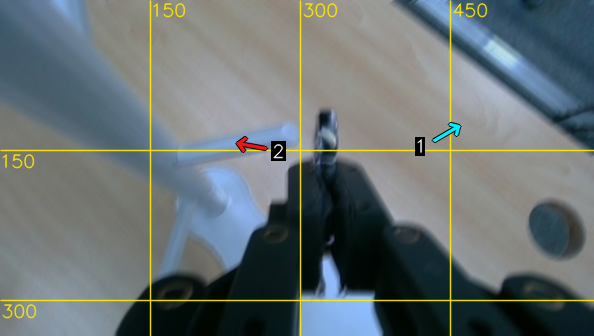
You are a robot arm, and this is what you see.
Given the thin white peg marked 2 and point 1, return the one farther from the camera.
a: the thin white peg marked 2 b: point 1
b
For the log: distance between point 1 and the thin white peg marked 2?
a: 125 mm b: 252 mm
b
